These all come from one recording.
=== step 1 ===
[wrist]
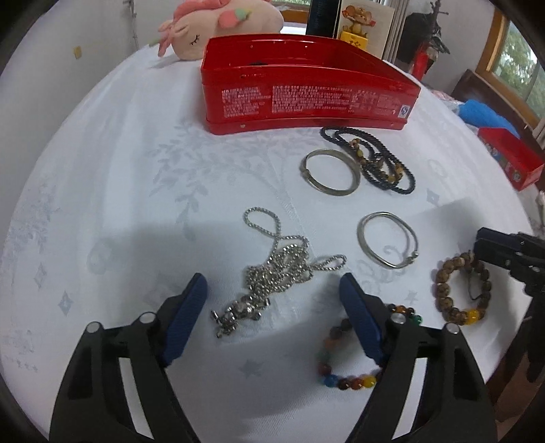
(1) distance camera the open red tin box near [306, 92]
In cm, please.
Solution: Approx. 16.1cm
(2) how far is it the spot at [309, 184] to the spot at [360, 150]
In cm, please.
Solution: Approx. 6.5cm
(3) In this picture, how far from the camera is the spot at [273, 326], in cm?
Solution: Approx. 10.5cm
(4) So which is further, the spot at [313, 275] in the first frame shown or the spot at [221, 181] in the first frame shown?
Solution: The spot at [221, 181] in the first frame shown
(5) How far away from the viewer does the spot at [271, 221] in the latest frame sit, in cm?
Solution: Approx. 13.8cm
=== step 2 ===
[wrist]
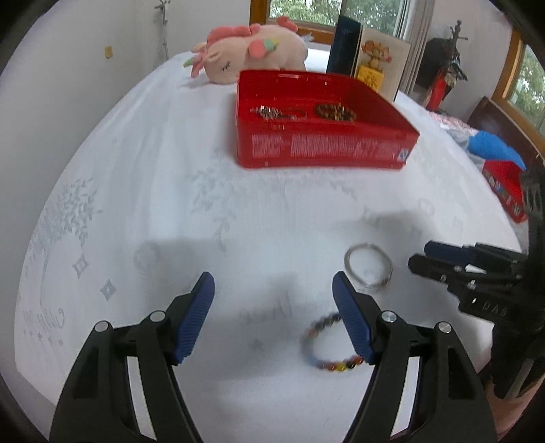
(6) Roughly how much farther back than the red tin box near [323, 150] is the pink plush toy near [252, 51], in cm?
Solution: Approx. 11.2cm
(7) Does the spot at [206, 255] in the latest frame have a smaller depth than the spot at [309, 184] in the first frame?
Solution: No
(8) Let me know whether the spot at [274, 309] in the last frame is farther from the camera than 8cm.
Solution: Yes
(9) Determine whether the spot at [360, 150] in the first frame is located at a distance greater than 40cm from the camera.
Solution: No
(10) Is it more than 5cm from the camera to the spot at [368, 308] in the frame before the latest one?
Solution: Yes
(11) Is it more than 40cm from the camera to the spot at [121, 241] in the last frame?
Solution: No
